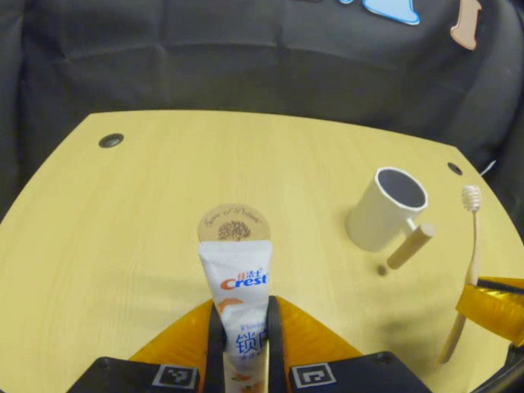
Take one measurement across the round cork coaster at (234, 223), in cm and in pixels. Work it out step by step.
Physical size ≈ 8.7 cm
Edges: (199, 223), (266, 221)
Apparent size = sqrt((266 - 199)^2 + (223 - 221)^2) = 67 px
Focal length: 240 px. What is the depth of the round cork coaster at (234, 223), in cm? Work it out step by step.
Distance from the camera = focal length * physical size / apparent size = 240 * 8.7 / 67 = 31.2 cm
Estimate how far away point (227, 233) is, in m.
0.295
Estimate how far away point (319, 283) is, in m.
0.253
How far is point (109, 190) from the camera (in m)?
0.360
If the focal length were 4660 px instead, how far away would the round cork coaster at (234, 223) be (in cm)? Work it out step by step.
Distance from the camera = focal length * physical size / apparent size = 4660 * 8.7 / 67 = 605.1 cm
